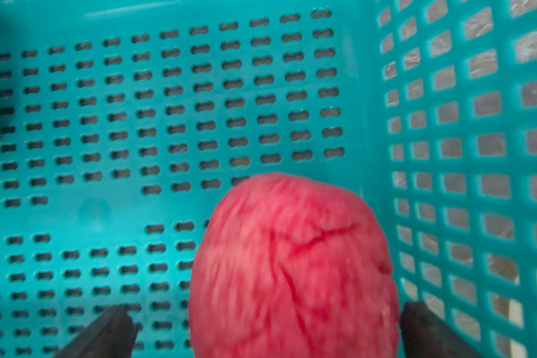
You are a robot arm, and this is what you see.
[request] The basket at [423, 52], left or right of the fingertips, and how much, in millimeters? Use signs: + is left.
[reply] -57
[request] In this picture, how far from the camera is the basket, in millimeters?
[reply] 103
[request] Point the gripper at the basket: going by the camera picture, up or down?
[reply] up
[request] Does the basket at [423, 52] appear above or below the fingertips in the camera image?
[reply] above
